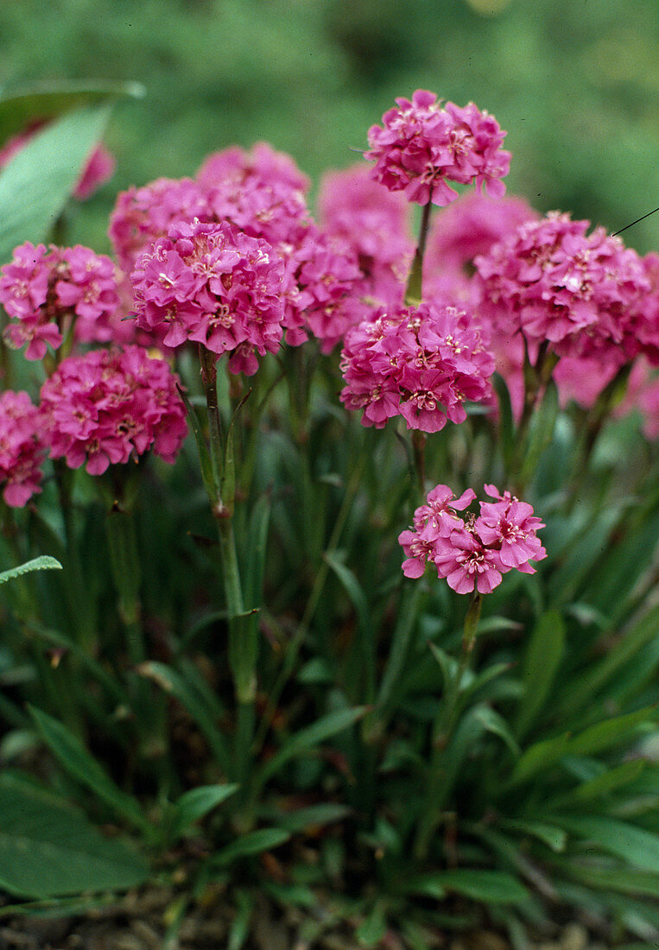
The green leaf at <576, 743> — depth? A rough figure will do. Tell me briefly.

Somewhere near 0.27 metres.

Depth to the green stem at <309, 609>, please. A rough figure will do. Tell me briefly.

I'd say 0.29 metres.

